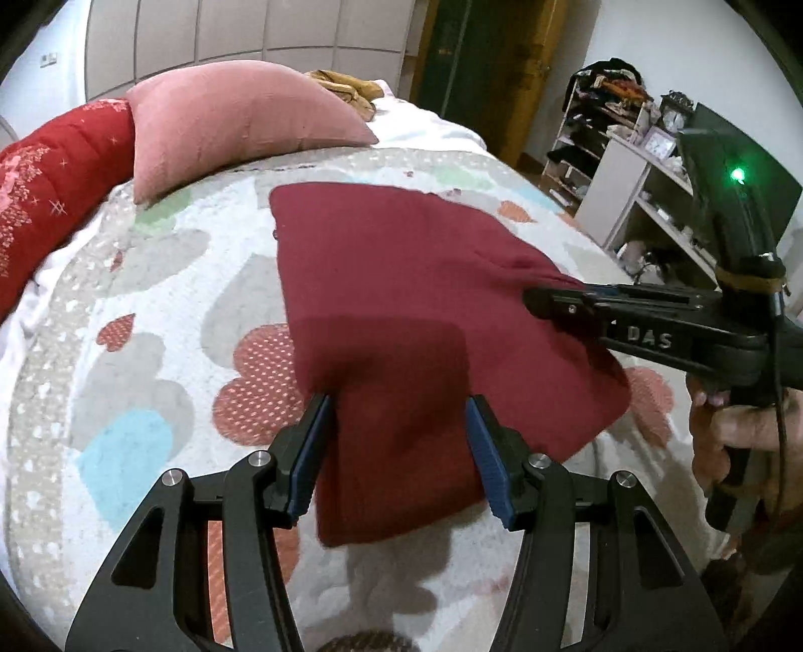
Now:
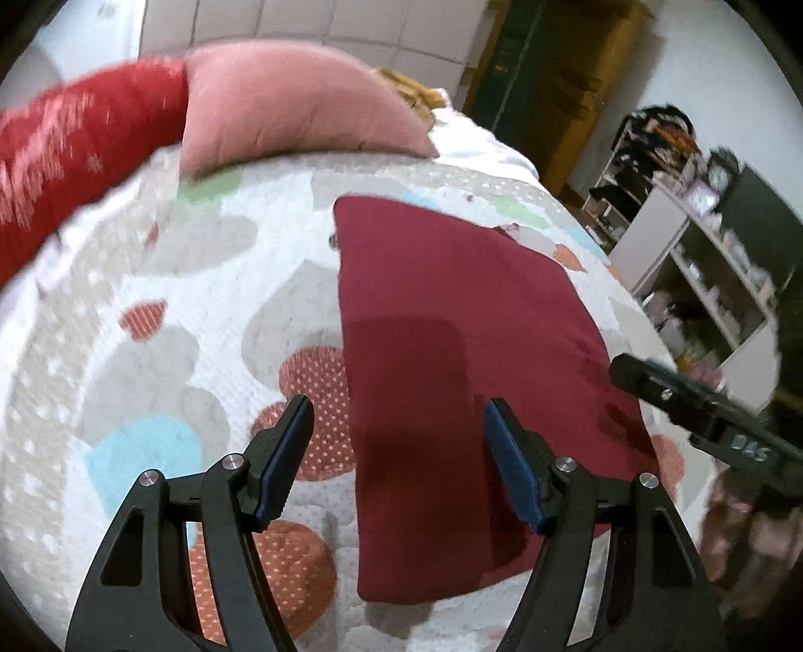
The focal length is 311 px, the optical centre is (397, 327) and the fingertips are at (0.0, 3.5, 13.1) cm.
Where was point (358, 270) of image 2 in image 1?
[298, 253]
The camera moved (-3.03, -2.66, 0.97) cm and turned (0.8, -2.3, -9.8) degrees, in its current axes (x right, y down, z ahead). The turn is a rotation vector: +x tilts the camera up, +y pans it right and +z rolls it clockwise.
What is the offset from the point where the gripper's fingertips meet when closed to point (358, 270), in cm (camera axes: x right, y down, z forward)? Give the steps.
In image 1: (298, 253)
Lens distortion: too large to triangulate
Depth by eye ≈ 18.2 cm
Right of the camera = (x − centre x) × depth / focal length = (358 − 397) × 18.2 / 311 = -2.3 cm
Down from the camera = (y − centre y) × depth / focal length = (270 − 327) × 18.2 / 311 = -3.3 cm
Offset = (right, down, depth) − fingertips = (-2.3, -3.3, 18.2) − (0.0, 3.5, 13.1) = (-2.3, -6.8, 5.1) cm
If I closed now, would that point be between the fingertips? no
